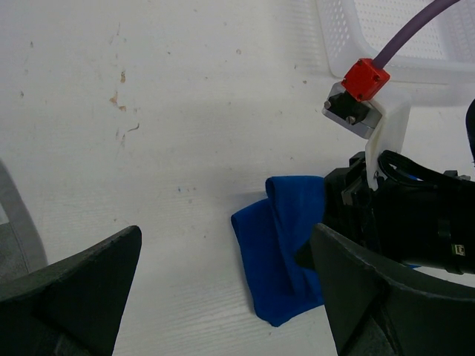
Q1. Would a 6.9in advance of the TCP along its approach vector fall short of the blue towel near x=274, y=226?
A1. No.

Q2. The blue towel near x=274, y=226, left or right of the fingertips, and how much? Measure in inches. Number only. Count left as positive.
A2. -2

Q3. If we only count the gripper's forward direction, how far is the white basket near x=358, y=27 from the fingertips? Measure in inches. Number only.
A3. 11

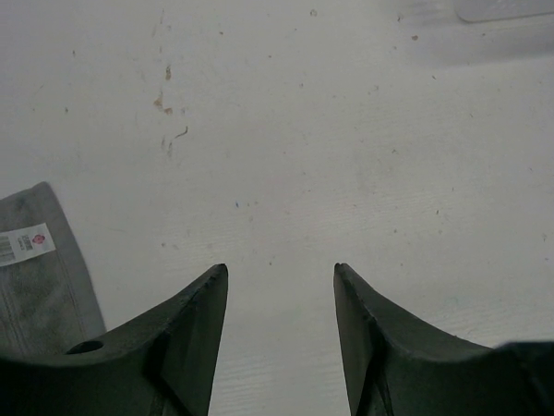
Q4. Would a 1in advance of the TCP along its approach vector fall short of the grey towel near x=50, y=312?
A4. Yes.

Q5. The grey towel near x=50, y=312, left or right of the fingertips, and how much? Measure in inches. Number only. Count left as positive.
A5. 8

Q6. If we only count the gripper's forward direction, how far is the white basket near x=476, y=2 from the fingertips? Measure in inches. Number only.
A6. 11

